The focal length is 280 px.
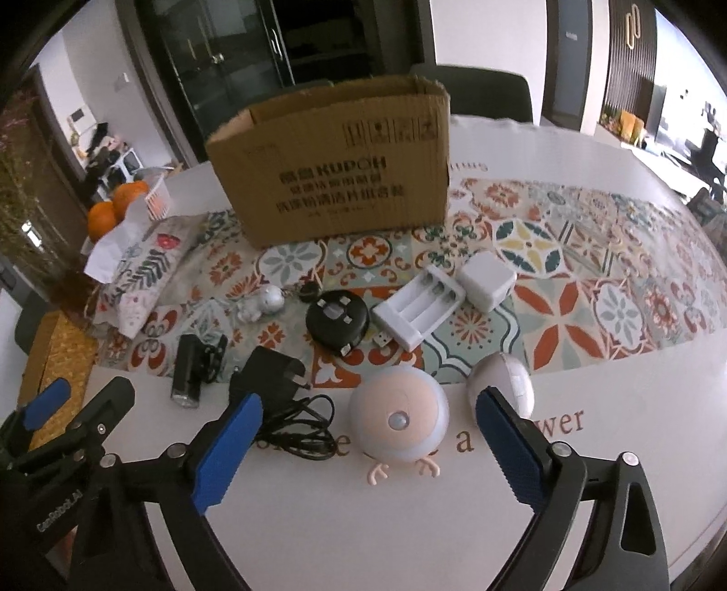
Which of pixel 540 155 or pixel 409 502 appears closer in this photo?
pixel 409 502

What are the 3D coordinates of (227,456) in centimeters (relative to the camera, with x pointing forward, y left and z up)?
(7.7, 4.7, -4.8)

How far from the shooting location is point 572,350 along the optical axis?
20.4cm

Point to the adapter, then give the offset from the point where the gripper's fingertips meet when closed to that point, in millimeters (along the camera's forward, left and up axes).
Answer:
[268,373], offset (76, 78, -10)

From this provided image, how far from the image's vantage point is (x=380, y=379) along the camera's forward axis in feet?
0.619

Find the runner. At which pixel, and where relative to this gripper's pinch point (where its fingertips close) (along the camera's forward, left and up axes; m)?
[568,282], offset (0.111, -0.212, 0.069)

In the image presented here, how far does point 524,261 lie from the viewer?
0.263m

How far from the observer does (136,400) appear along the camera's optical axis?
237 millimetres

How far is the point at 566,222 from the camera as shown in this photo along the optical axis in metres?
0.288

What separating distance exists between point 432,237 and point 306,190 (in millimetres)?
144

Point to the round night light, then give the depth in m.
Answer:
(399,421), 0.170 m

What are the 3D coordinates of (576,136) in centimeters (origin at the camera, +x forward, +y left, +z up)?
(44.6, -52.4, 44.2)

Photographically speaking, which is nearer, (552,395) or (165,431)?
(552,395)

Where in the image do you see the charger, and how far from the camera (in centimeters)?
(420, 312), 23.9 centimeters

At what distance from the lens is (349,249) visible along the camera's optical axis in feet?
0.999

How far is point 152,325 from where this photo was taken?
29.4 centimetres

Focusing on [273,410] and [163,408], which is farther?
[163,408]

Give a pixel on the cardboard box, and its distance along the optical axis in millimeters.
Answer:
[336,182], 252 millimeters

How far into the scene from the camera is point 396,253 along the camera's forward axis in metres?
0.290

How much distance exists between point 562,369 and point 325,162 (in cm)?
28.3

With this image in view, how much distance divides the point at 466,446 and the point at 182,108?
6.520 feet

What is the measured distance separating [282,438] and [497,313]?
210 millimetres
